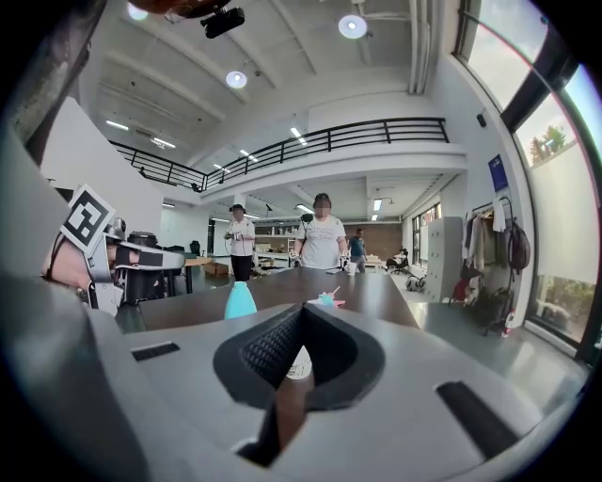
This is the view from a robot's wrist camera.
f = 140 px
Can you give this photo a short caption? Gripper view across a table in a workspace
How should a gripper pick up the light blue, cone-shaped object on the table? Close gently around its wider lower part and lift it straight up so it doesn't tip.
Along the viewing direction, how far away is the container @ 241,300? roughly 0.9 ft
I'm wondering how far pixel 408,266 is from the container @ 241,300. roughly 21.7 ft
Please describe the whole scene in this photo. A gripper's-eye view looks across a dark table in a large, bright room with a railed upper level. People are standing beyond the table, and clothes hang on a rack near tall windows on the right. On the left is a device with a black and white square marker on it.
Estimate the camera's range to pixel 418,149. roughly 6.0 ft
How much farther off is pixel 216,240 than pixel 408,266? roughly 4.5 ft
